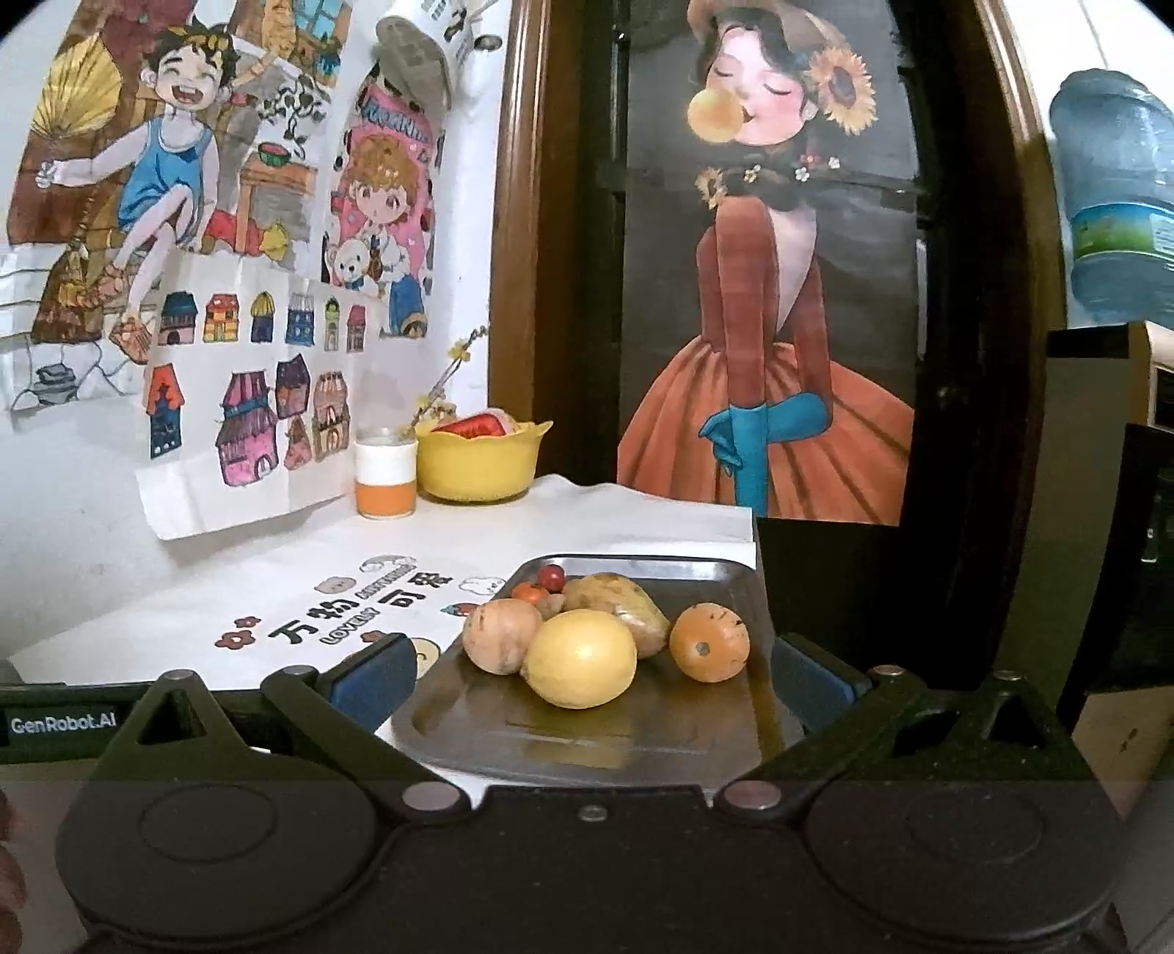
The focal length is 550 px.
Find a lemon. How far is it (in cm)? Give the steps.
Pixel: (580, 660)
Edges: (532, 643), (634, 675)
Size in the image = sqrt((634 - 532)^2 + (675 - 643)^2) = 107 px
Actual size: about 5.7 cm
Depth = focal length * actual size / size in the image = 550 * 5.7 / 107 = 29.3 cm
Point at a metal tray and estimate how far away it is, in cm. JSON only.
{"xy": [674, 730], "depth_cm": 27.0}
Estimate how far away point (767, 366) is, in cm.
98.9
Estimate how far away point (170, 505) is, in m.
0.38
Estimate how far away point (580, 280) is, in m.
1.02
